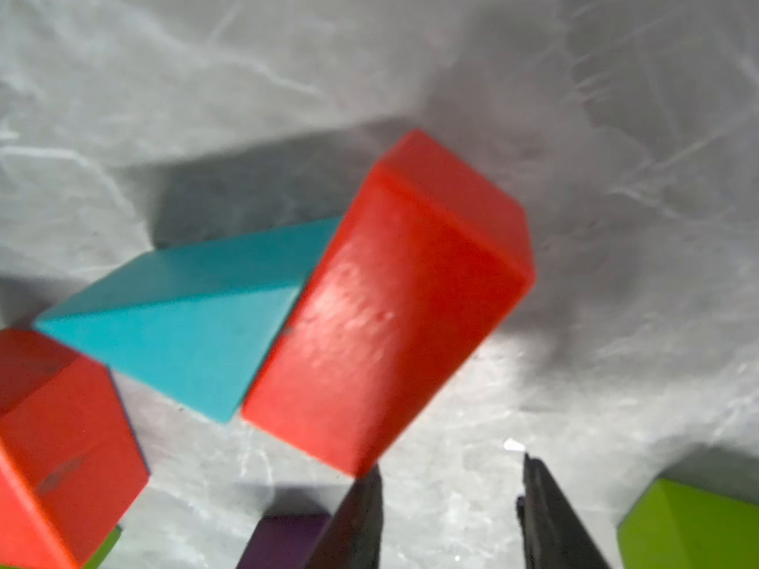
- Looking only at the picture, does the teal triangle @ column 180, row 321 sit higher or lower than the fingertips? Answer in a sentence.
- The teal triangle @ column 180, row 321 is higher in the picture.
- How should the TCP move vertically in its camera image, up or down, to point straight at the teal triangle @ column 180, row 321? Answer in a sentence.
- Pointing the TCP at the teal triangle @ column 180, row 321 means moving it in the image up.
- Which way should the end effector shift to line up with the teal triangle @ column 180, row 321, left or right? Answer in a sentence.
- With respect to the fingers, the teal triangle @ column 180, row 321 is located on the left.
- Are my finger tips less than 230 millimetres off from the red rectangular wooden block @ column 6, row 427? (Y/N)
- Y.
